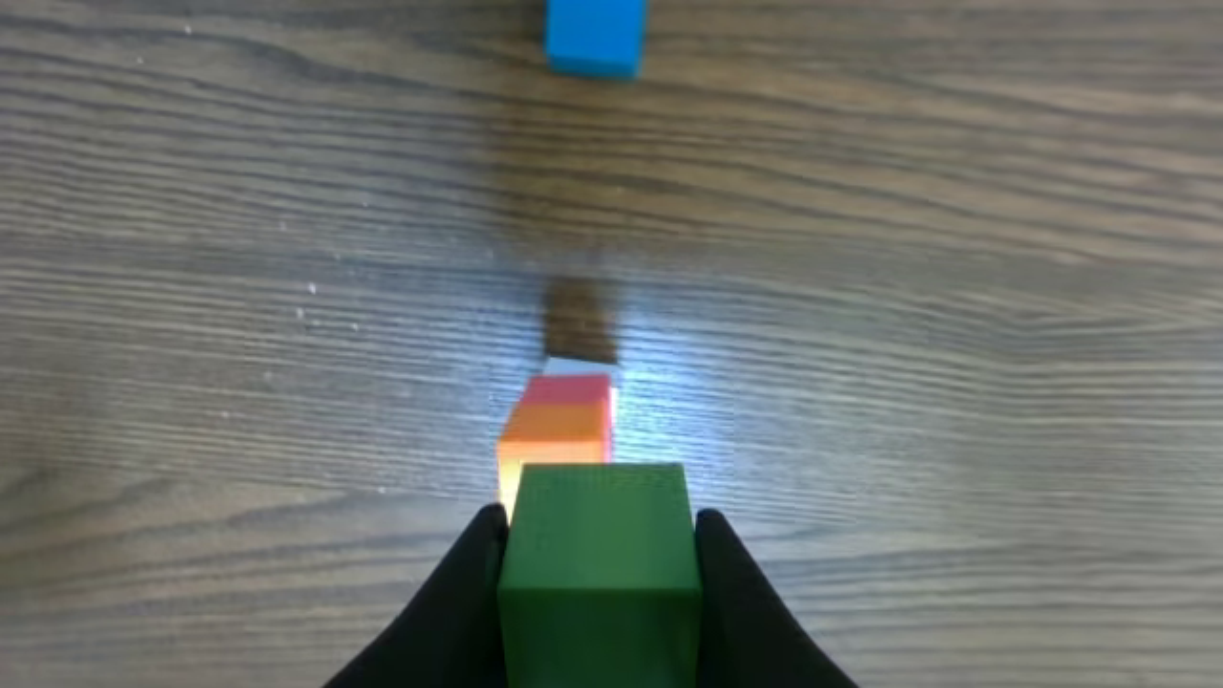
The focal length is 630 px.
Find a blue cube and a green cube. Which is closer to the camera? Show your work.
Blue cube: at (595, 35), depth ≈ 18.0 cm
Green cube: at (595, 545), depth ≈ 8.2 cm
Depths: 8.2 < 18.0
Closer to the camera: green cube
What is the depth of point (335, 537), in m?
0.249
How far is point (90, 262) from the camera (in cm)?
22.1
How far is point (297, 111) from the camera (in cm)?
20.8
